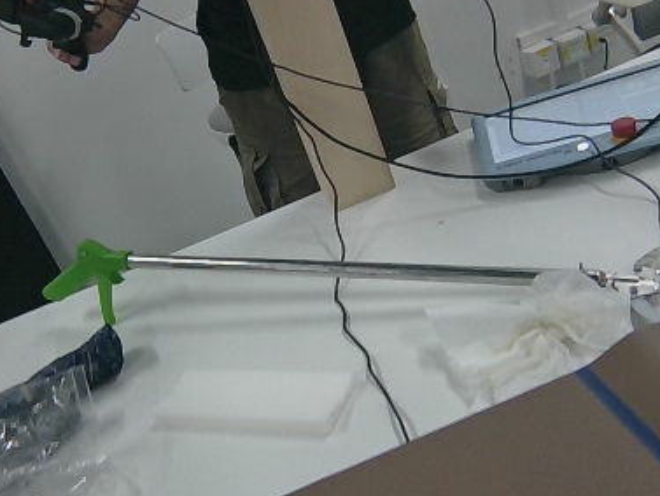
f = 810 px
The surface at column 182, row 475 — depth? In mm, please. about 762 millimeters
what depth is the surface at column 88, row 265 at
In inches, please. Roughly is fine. about 40 inches
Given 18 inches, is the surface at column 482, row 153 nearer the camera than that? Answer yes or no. no
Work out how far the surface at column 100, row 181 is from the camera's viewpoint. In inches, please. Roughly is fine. about 93 inches
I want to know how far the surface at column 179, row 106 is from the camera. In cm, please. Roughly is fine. about 233 centimeters
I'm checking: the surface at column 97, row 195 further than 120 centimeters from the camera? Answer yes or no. yes
